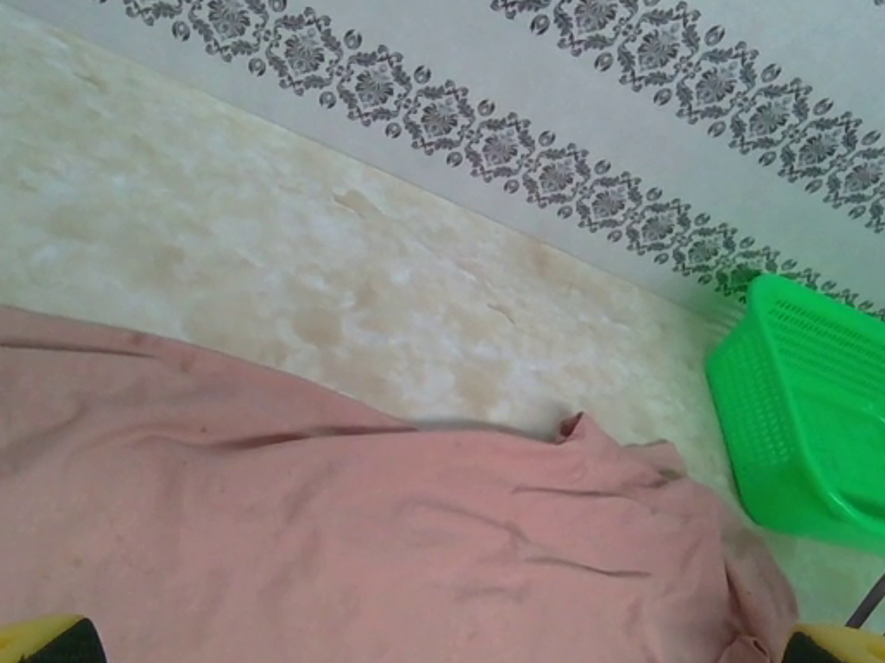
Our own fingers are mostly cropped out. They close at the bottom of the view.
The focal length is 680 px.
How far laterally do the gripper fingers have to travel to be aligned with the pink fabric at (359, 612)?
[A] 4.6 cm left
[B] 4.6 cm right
A
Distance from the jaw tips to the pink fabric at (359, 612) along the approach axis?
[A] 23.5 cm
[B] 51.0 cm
A
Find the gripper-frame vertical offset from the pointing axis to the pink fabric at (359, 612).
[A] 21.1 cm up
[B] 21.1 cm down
B
